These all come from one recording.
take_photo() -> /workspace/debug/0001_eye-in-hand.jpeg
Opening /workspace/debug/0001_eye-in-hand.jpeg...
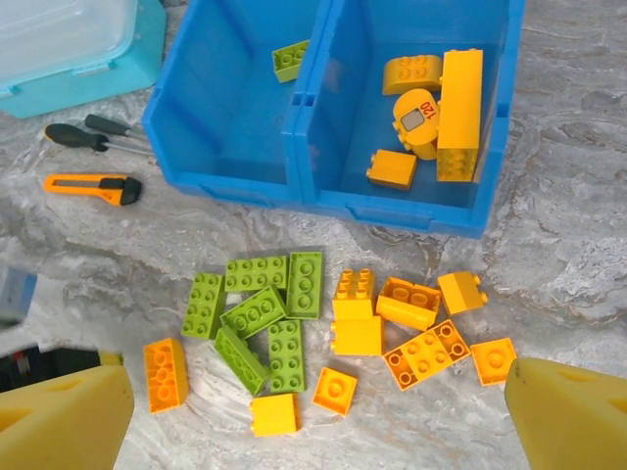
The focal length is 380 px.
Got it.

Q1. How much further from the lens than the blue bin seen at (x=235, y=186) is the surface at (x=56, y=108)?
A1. 7.1 in

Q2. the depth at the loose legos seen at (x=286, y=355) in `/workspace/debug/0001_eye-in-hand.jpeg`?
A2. 13.8 in

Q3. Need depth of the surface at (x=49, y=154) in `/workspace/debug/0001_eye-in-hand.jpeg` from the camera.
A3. 21.0 in

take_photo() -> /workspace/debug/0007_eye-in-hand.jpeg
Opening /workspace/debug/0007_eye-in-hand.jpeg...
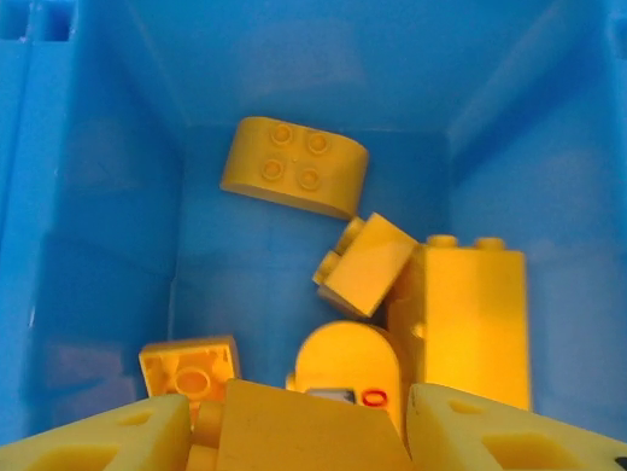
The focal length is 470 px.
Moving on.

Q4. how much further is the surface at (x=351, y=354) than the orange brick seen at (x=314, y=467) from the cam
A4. 3.8 in

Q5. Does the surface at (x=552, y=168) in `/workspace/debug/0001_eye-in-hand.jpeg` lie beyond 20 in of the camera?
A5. No

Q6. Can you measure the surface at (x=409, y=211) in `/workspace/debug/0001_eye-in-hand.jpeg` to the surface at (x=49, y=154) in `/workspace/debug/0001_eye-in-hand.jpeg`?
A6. 20.1 in

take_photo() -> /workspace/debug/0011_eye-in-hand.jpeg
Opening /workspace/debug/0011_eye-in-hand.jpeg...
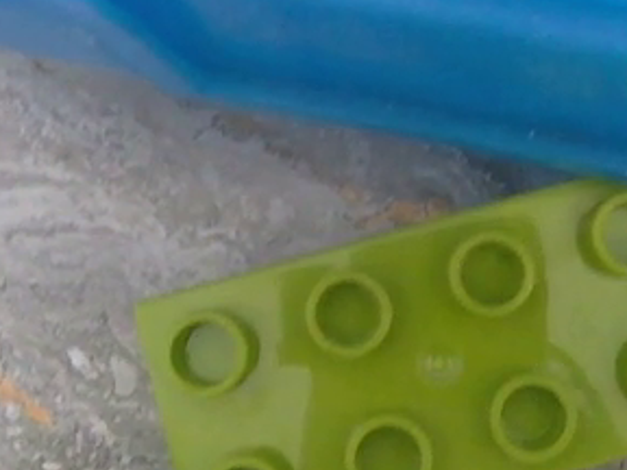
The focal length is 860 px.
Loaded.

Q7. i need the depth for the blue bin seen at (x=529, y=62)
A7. 2.6 in

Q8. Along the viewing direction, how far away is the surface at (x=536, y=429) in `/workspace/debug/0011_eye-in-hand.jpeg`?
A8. 3.7 in

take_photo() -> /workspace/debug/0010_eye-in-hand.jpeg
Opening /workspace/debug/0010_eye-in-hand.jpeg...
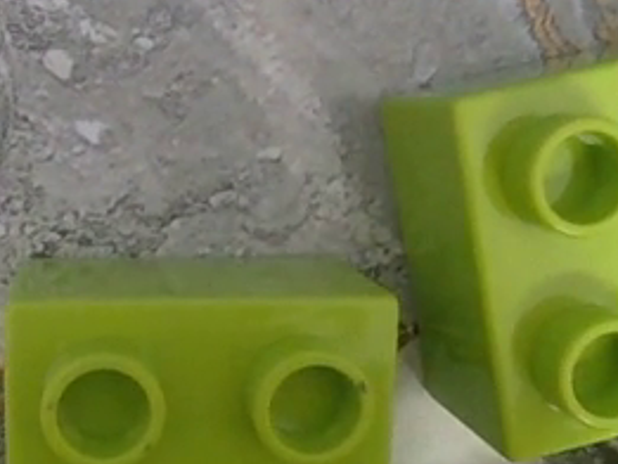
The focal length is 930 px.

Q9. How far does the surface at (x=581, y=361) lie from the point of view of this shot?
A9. 3.3 in

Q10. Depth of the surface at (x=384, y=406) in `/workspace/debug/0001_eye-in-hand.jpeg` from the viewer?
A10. 12.8 in

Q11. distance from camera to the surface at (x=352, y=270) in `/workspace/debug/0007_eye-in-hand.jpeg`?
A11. 6.5 in

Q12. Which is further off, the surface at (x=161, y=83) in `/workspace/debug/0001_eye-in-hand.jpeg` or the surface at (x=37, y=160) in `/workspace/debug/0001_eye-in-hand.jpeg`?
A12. The surface at (x=37, y=160) in `/workspace/debug/0001_eye-in-hand.jpeg`

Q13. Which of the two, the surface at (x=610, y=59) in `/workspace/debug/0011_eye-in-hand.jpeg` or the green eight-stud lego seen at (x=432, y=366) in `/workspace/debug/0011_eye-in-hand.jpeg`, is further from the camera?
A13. The green eight-stud lego seen at (x=432, y=366) in `/workspace/debug/0011_eye-in-hand.jpeg`

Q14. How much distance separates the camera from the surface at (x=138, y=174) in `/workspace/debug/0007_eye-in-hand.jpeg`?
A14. 6.2 in

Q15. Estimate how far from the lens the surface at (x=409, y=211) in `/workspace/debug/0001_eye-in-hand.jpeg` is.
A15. 12.2 in

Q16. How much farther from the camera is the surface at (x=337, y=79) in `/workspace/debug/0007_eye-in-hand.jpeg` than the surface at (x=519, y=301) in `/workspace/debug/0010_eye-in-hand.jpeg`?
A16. 4.0 in

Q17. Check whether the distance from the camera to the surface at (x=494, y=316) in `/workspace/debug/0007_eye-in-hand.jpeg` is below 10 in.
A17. Yes

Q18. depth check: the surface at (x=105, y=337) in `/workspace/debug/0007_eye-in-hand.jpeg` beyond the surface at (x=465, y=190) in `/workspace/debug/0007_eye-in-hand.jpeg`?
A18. No

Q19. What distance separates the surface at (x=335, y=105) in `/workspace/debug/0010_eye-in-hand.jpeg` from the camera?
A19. 3.6 in

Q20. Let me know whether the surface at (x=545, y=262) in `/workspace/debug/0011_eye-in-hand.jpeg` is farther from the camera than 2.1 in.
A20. Yes

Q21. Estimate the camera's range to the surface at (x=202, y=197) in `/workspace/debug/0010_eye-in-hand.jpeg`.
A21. 3.6 in

